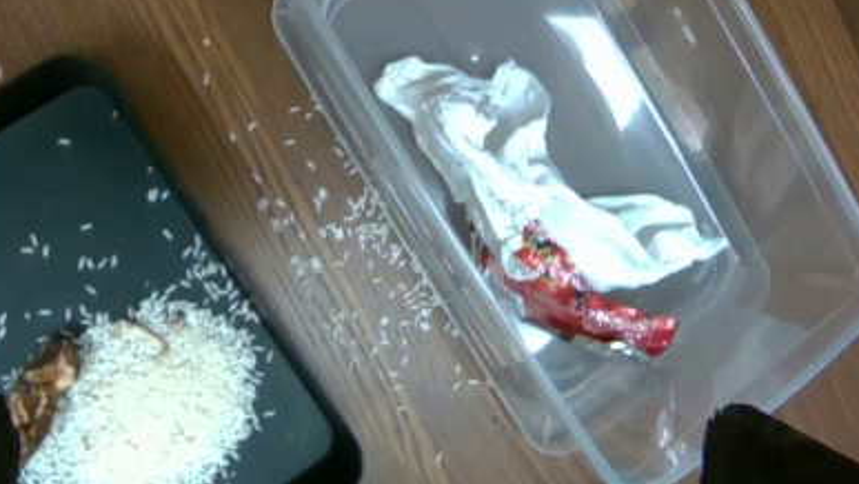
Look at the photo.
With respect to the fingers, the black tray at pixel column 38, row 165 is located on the left.
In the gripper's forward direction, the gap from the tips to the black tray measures 275mm.
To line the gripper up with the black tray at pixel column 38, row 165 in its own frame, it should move 174mm to the left and 90mm down.
